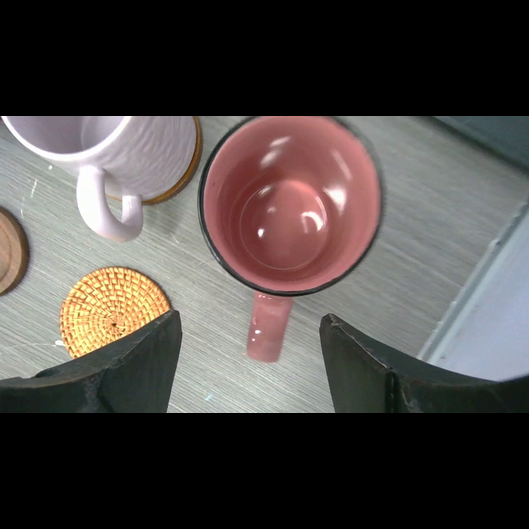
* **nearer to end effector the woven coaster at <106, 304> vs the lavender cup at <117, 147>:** the lavender cup
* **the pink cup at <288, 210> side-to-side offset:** 1.1 in right
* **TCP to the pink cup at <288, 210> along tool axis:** 4.5 in
